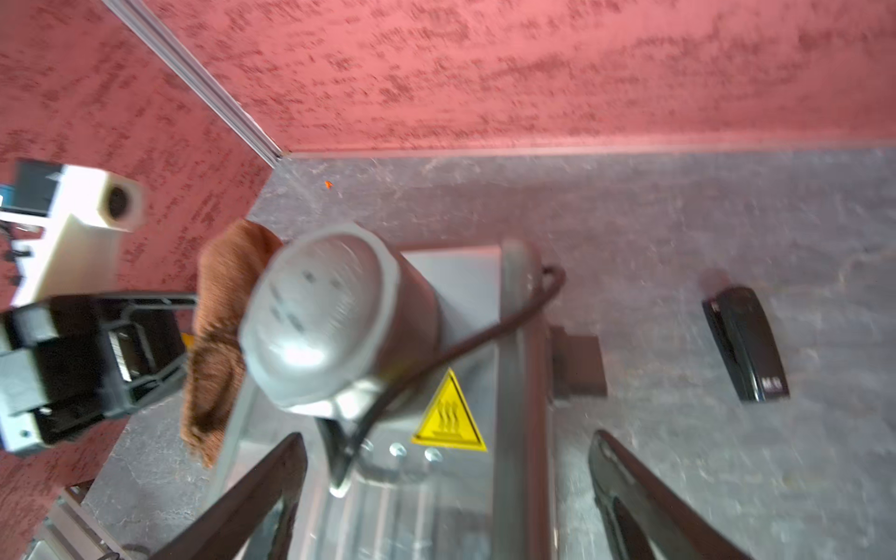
- Compute the left/right, up/down and forward/back components of the move to the brown cloth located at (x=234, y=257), in the hand frame. Reply in plain English.
- I'd say 5.0 in left, 0.5 in up and 4.3 in forward.
- Is the gripper's aim off the yellow warning sticker located at (x=446, y=428) by no more than 0.5 in?
- No
- Teleop check — nudging the hand 1.8 in forward, would it still be short of the yellow warning sticker located at (x=446, y=428)?
- No
